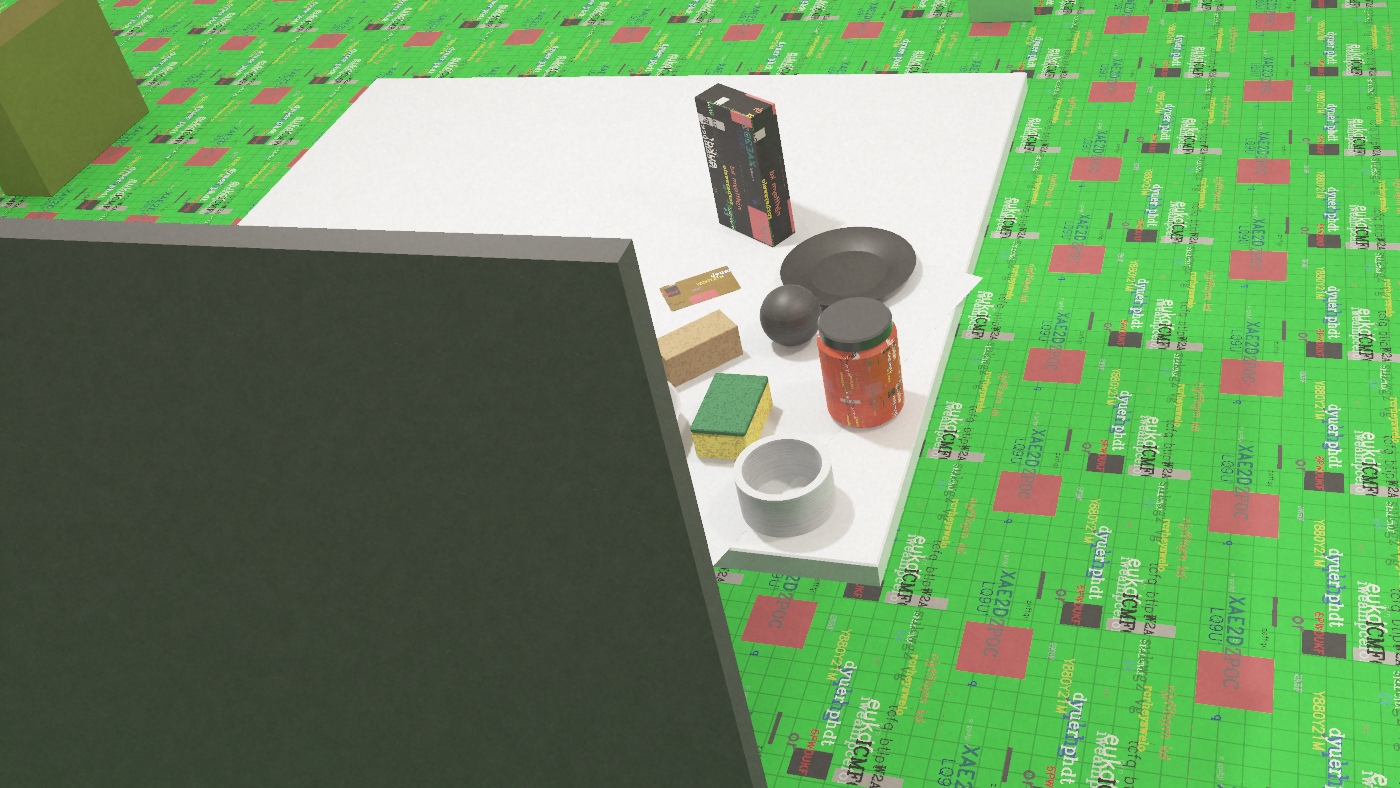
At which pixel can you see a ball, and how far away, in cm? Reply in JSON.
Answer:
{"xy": [790, 315], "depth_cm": 149.2}

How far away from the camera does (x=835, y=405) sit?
4.617ft

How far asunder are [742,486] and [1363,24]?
2.59 metres

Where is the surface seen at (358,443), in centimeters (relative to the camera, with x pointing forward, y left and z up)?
(82.1, 19.8, -2.9)

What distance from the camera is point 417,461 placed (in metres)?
0.81

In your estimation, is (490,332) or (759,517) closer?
(490,332)

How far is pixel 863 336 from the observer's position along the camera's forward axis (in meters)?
1.35

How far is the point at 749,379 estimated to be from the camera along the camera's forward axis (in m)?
1.45

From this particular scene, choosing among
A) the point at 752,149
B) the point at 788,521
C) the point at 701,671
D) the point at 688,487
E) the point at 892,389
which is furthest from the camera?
the point at 752,149

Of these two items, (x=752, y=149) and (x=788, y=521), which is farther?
(x=752, y=149)

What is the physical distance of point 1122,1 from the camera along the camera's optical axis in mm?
3520

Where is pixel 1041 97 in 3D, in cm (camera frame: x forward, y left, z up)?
(323.2, -77.8, 67.5)

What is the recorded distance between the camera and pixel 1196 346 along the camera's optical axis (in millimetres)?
2483

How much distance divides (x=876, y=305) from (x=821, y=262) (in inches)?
10.79

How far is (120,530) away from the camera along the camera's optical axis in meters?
0.97

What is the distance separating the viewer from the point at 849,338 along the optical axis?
1.35m

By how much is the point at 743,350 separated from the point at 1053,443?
0.98 meters

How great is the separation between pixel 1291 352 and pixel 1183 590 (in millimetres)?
588

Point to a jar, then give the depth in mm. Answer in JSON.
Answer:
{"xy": [860, 362], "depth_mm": 1355}
